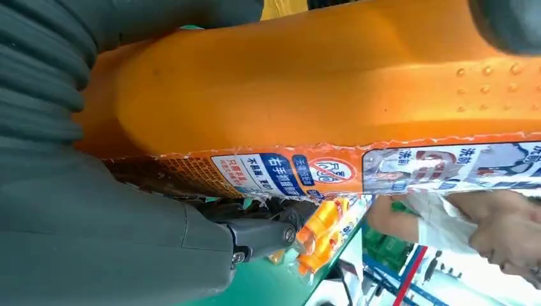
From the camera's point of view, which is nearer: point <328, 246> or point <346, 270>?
point <328, 246>
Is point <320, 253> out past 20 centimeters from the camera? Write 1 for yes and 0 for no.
1
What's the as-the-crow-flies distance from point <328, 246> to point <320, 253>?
approximately 2.3 centimeters
